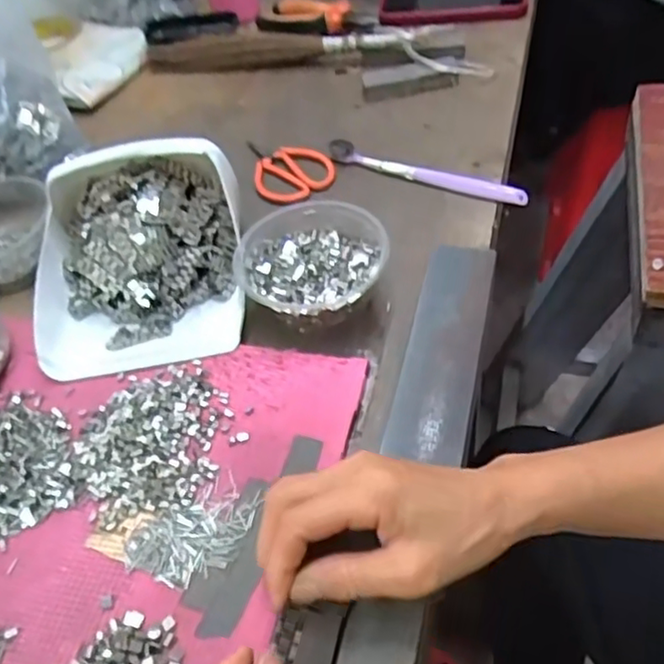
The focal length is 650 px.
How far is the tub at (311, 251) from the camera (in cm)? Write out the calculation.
Opposite edges: (234, 256), (388, 256)
True span ≈ 11.3 cm
Apparent span = 388 − 234 = 154 px
Distance from the camera = focal length × true span / apparent span = 650 × 11.3 / 154 = 47.7 cm
